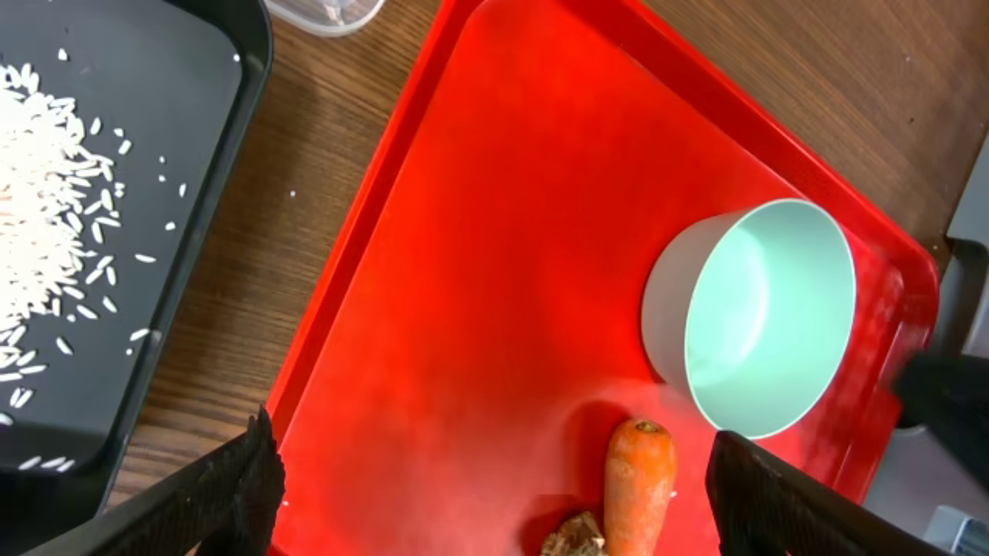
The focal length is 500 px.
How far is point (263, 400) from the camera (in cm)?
19.8
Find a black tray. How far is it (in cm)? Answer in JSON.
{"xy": [152, 76], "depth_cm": 16.6}
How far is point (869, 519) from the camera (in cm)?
6.2
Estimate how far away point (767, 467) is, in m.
0.08
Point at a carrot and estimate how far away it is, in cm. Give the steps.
Pixel: (640, 464)
Opposite edges: (604, 487), (671, 487)
Apparent span = 671 - 604 = 67 px
Physical span ≈ 3.2 cm
Distance from the camera = focal length * physical span / apparent span = 500 * 3.2 / 67 = 23.9 cm
